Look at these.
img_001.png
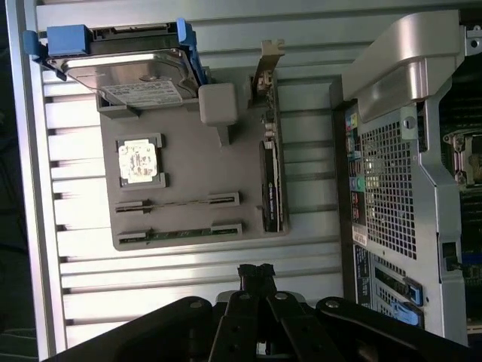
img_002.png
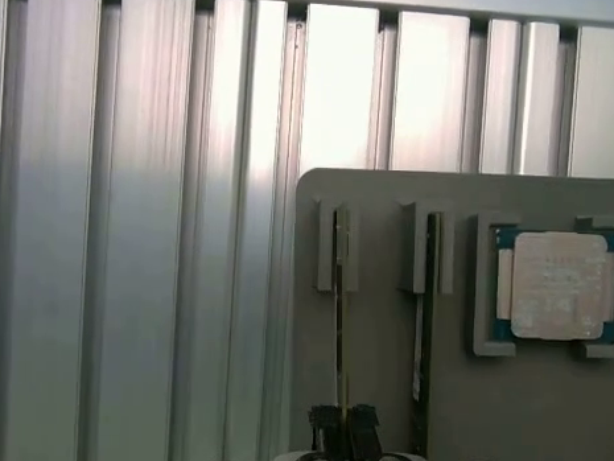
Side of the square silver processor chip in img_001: left.
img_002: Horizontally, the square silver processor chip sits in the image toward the right.
